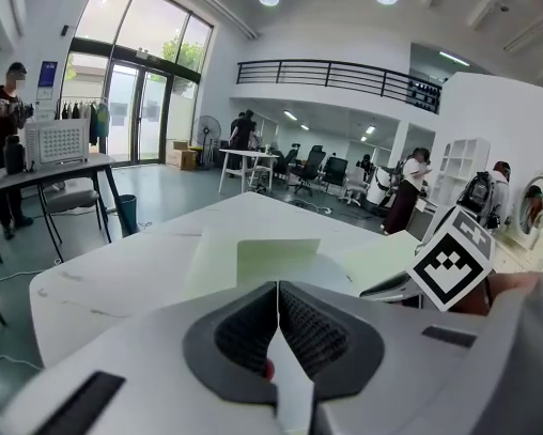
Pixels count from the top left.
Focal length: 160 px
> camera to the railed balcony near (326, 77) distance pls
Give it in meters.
It's about 3.61 m away.
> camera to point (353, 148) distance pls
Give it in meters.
It's about 6.97 m away.
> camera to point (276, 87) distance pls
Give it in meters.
It's about 4.22 m away.
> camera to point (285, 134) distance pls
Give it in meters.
It's about 7.45 m away.
